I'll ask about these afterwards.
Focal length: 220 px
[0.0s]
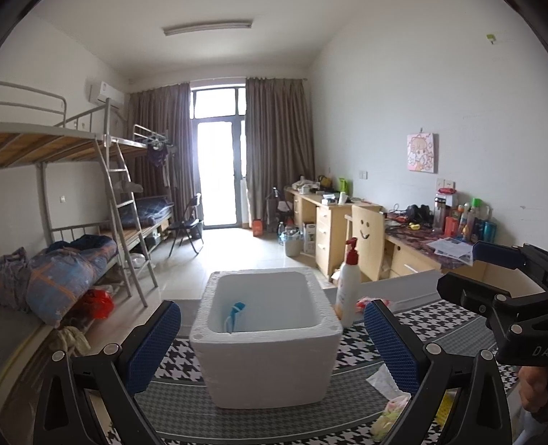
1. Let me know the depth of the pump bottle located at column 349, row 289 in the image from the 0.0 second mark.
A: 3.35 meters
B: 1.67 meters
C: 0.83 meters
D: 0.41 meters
D
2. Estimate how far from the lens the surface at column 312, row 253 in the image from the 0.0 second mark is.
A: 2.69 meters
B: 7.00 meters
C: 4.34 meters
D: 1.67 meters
A
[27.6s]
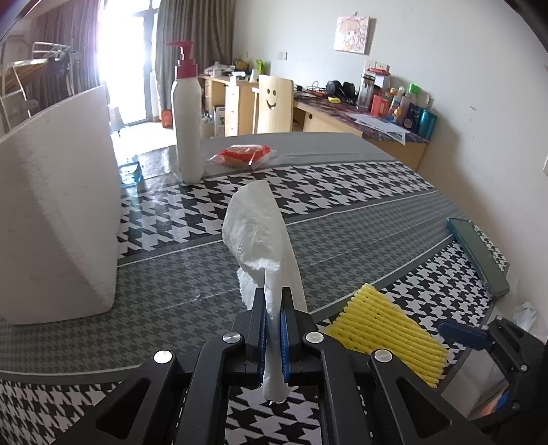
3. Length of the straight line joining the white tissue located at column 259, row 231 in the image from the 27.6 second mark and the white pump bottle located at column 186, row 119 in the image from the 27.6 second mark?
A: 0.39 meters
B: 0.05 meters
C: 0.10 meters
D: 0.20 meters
D
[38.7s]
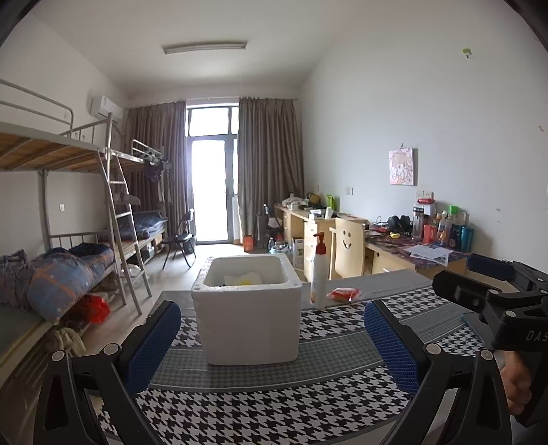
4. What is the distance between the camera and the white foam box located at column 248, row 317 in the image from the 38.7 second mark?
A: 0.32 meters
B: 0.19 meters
A
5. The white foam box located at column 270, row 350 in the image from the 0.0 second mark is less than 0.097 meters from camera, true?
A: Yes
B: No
B
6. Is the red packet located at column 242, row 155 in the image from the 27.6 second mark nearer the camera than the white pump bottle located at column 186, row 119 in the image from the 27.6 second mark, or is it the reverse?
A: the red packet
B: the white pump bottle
B
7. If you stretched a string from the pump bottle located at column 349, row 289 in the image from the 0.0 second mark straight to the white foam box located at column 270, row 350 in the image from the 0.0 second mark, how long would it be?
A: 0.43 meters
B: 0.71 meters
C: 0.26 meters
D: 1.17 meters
C
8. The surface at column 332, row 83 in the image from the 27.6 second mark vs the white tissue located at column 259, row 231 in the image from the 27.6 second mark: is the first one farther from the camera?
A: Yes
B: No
A
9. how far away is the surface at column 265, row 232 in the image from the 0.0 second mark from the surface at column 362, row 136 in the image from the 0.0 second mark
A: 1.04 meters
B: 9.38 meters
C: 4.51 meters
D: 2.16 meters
D
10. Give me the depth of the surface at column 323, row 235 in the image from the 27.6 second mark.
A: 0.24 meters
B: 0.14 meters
A
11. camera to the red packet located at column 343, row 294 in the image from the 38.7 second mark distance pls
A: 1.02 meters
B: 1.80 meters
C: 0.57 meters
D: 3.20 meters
C
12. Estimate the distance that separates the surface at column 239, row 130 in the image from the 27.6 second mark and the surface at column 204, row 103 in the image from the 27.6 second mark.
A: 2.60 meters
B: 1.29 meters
B
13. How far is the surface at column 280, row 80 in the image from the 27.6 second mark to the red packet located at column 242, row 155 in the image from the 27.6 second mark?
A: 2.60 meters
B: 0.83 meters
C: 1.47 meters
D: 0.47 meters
B
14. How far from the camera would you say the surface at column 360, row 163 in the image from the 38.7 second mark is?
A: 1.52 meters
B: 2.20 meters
B
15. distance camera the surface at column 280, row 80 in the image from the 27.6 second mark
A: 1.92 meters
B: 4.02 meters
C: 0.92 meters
C
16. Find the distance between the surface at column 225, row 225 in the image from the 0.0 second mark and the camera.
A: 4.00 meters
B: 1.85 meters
A
